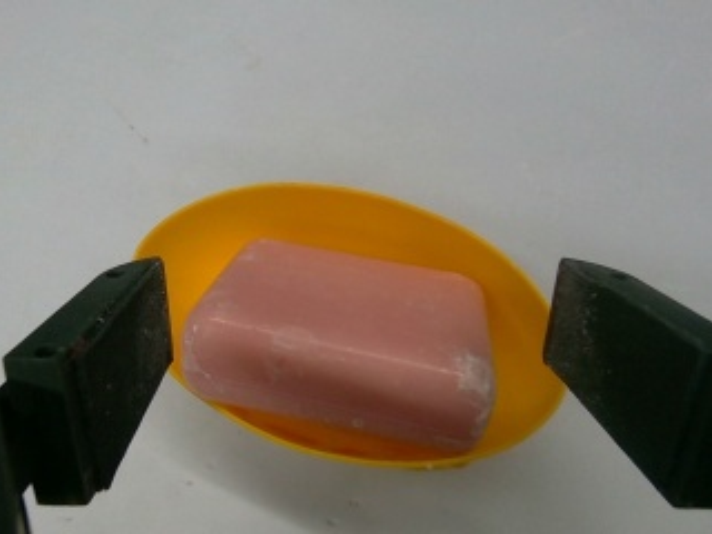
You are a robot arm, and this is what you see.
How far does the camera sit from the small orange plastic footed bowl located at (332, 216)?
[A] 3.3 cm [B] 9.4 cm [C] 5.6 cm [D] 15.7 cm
[D] 15.7 cm
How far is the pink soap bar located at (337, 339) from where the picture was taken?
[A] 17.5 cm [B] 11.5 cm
[B] 11.5 cm
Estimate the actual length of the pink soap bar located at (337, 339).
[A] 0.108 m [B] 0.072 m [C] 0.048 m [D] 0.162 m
[B] 0.072 m
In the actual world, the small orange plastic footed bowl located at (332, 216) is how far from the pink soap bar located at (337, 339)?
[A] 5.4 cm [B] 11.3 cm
[A] 5.4 cm
